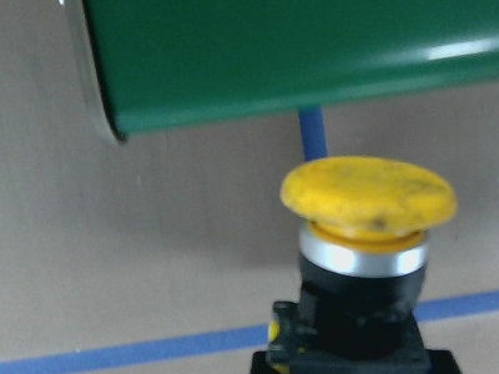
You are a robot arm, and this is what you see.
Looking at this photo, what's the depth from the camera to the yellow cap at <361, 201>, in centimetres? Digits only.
14.4
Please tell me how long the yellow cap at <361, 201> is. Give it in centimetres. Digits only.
4.6
